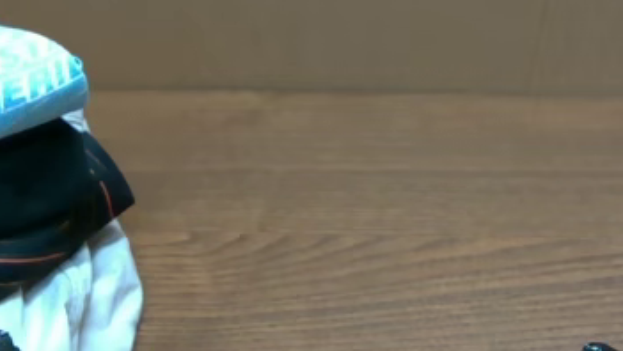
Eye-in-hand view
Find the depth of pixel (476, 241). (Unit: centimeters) About 40.0 centimeters.
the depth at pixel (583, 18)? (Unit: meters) About 0.575 meters.
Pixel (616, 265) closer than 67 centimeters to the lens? Yes.
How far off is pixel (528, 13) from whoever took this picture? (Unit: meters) About 0.572 meters.
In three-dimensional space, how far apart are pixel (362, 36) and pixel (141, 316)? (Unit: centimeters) About 37.1 centimeters.
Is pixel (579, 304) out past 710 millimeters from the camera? No.
